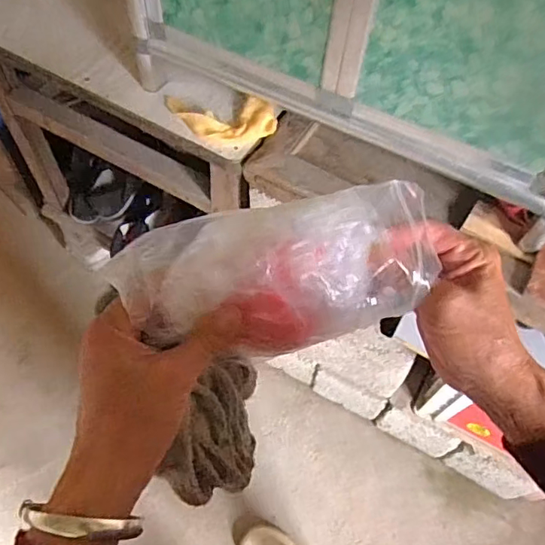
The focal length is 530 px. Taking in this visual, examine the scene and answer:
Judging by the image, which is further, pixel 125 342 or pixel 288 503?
pixel 288 503

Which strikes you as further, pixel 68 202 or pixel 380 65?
pixel 68 202

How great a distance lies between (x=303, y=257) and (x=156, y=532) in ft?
3.361

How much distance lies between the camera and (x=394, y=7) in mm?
517

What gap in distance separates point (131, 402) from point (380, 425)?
1.010 metres

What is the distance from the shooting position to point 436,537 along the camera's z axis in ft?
3.677

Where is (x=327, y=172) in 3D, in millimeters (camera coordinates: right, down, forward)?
(72, -131, 694)

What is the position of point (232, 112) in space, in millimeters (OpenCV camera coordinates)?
(-57, -226, 756)

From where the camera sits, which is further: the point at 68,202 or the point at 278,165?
the point at 68,202

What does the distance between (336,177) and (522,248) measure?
0.245 meters

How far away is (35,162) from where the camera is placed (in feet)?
3.568

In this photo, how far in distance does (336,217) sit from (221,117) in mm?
504

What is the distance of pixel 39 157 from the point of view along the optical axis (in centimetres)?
108.5

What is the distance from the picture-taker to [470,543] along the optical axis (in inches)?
43.39

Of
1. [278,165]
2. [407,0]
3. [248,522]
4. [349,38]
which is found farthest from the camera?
[248,522]

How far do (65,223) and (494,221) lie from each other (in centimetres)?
93.2

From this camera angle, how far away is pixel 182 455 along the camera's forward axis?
301 millimetres

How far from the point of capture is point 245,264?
0.293 meters

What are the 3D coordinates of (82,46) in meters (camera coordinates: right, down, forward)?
(-0.289, -0.344, 0.814)

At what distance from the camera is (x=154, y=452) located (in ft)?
0.899

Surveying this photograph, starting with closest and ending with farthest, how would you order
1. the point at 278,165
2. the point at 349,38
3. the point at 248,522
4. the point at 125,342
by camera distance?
the point at 125,342
the point at 349,38
the point at 278,165
the point at 248,522

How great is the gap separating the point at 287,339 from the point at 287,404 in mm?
990

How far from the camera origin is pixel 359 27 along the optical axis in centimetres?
54.7
